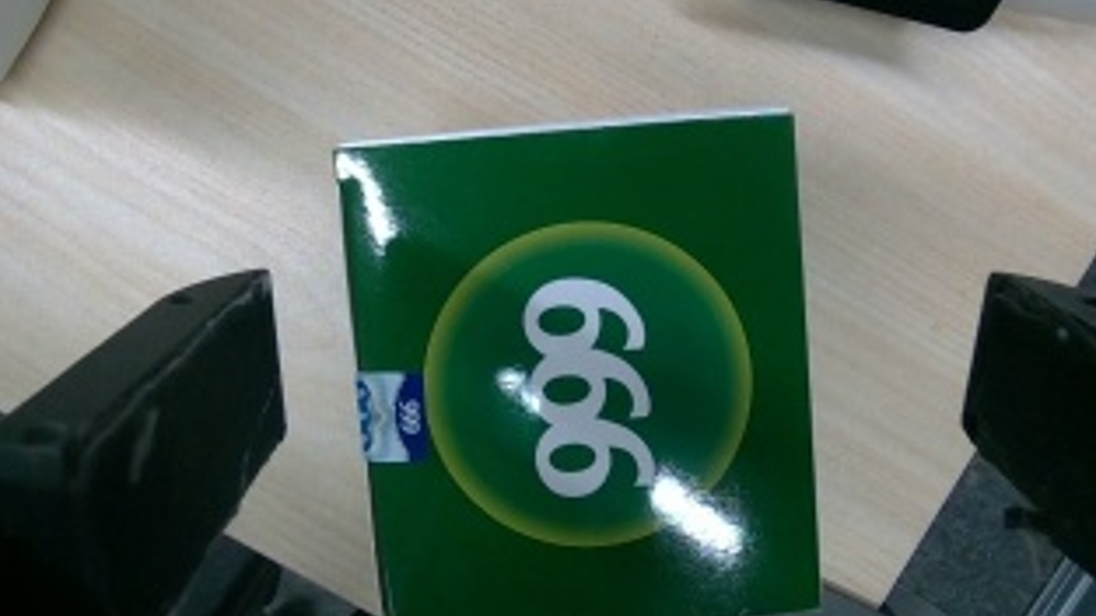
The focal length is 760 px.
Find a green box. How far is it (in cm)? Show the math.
Pixel: (576, 260)
Edges: (357, 398), (803, 359)
Size in pixels = √((803 - 357)² + (398 - 359)²) = 448 px
True size ≈ 7.4 cm
Depth = focal length × true size / size in pixels = 760 × 7.4 / 448 = 12.6 cm
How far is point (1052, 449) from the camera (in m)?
0.079
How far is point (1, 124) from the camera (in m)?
0.195
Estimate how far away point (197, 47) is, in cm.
19.4
